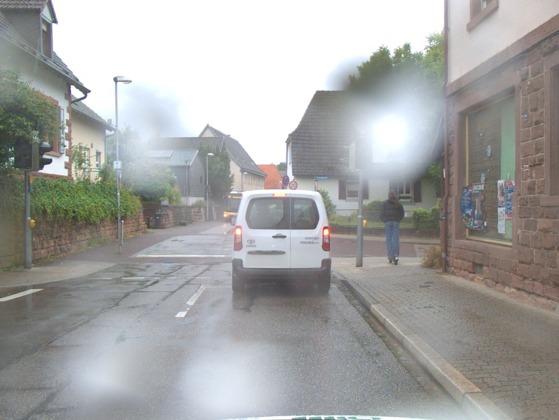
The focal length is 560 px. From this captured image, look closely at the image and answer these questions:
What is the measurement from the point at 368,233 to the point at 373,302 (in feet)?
65.0

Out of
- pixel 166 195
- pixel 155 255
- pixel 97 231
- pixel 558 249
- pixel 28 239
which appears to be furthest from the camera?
pixel 166 195

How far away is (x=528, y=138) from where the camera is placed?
8.22 m

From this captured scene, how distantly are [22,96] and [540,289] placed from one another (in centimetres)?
1093

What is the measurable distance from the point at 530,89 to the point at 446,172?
377 cm

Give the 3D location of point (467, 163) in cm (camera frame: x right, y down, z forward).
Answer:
(377, -88, 1112)

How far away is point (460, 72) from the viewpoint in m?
11.0

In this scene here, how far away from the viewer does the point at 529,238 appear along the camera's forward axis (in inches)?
318

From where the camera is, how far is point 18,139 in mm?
13141

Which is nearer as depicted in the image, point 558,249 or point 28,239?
point 558,249

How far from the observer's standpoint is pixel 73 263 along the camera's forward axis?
51.2 feet

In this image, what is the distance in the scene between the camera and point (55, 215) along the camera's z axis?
1691 centimetres

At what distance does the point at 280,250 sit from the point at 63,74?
617 inches

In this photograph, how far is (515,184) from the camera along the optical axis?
8.92m

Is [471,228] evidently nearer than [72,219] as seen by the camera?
Yes

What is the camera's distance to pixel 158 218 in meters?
34.9

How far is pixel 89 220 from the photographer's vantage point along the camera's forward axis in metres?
19.9

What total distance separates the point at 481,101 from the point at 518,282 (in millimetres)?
3343

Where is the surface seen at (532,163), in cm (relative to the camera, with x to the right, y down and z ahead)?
(367, -64, 801)

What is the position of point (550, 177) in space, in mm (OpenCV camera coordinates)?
(3703, -414, 7531)

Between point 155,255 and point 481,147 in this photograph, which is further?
point 155,255

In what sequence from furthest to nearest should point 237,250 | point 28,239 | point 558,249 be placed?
1. point 28,239
2. point 237,250
3. point 558,249

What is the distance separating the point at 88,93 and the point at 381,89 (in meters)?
16.2
